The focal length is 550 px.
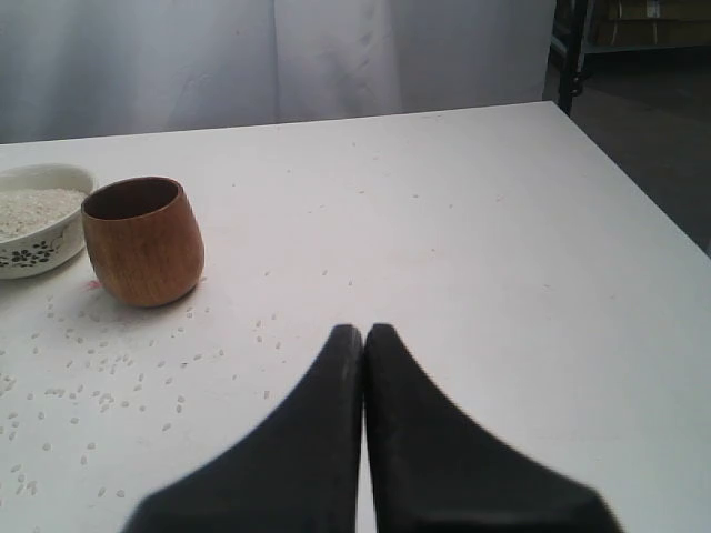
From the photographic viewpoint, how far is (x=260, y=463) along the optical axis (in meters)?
0.07

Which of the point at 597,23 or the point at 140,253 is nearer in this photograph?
the point at 140,253

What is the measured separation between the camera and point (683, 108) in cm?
231.3

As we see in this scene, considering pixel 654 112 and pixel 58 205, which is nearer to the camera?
pixel 58 205

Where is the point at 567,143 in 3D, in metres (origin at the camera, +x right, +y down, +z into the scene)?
(0.229, -0.109, 0.596)

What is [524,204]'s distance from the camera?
0.50 meters

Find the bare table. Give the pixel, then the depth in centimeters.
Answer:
(500, 255), 43.6 centimeters

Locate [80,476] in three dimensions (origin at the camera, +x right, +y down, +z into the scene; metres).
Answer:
(-0.146, 0.123, 0.293)

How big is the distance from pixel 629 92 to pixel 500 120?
7.207ft

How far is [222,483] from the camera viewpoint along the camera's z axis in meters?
0.06

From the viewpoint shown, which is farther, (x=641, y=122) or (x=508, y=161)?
(x=641, y=122)

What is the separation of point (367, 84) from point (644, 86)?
223.3cm

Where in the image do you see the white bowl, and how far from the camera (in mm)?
(39, 215), 431 mm

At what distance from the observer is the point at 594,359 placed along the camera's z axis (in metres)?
0.34

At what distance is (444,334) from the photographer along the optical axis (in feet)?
1.20

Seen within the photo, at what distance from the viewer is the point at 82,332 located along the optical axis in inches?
15.16

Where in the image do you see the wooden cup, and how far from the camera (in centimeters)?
(142, 241), 34.6 centimeters

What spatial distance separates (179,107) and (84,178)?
409 mm

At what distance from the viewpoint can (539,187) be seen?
52.2 cm

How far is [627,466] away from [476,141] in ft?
1.31
